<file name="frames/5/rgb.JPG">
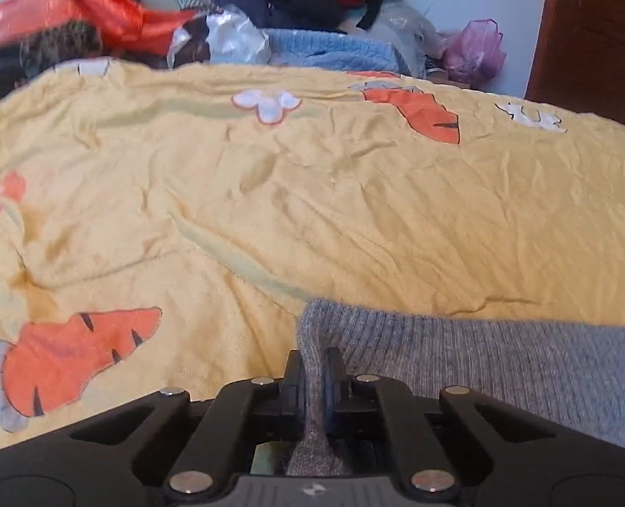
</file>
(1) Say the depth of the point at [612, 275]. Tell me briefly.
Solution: Looks like 21.8 cm.
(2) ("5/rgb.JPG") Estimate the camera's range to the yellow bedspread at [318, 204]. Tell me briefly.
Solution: Somewhere near 24.9 cm.
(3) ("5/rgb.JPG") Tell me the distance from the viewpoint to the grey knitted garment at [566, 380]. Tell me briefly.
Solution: Estimated at 13.9 cm.
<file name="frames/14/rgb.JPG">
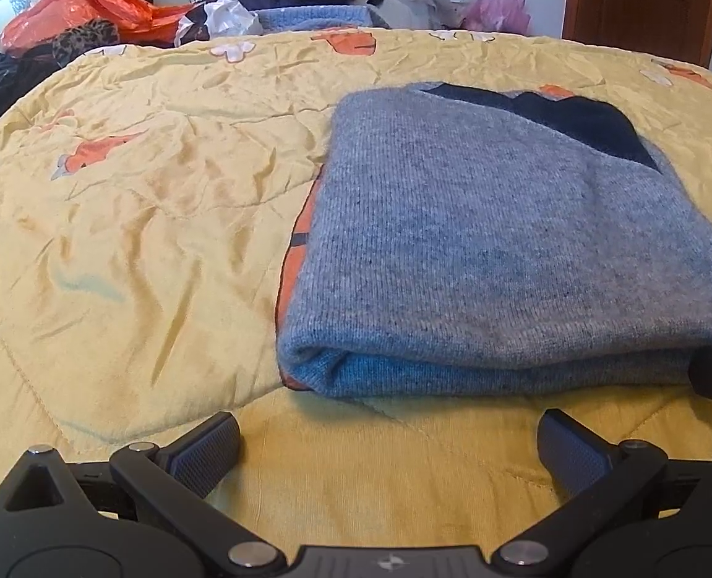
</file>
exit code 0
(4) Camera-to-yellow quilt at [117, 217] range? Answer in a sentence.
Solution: I'd estimate 24.5 cm.
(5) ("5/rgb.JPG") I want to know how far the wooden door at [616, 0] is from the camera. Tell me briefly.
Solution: Close to 144.4 cm.
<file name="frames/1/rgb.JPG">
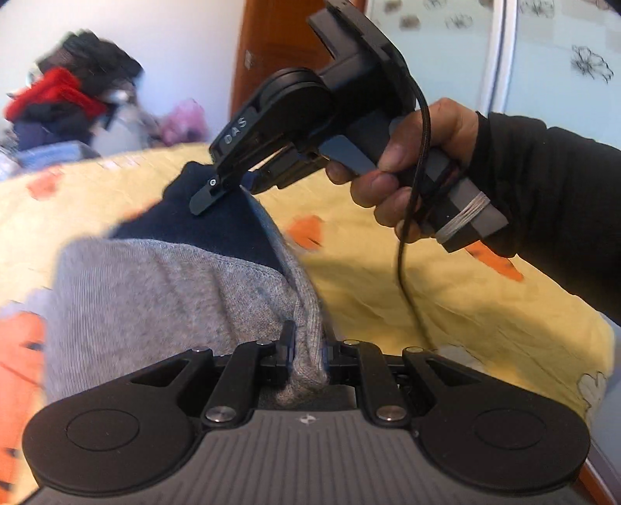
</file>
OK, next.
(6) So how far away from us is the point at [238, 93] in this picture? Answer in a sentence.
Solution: The depth is 199.6 cm.
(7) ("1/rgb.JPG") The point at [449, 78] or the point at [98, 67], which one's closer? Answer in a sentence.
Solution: I'd say the point at [449, 78].
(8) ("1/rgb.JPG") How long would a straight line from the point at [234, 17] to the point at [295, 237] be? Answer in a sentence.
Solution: They're about 232.6 cm apart.
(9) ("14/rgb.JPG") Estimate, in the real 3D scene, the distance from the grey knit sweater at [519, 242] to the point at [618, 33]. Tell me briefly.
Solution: Roughly 249.7 cm.
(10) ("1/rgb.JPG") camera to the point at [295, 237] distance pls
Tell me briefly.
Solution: Depth: 33.3 cm.
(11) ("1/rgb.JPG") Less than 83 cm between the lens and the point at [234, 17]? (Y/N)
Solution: N
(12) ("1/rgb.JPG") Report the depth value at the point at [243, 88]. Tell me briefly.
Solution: Somewhere near 199.7 cm.
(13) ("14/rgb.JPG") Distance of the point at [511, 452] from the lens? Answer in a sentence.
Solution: The camera is 13.4 cm from the point at [511, 452].
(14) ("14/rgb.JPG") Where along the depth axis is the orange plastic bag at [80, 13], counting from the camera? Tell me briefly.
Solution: About 73.3 cm.
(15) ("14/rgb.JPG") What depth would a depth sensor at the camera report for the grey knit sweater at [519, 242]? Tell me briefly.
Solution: Estimated at 17.2 cm.
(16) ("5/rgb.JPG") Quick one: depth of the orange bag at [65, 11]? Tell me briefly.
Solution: Somewhere near 55.5 cm.
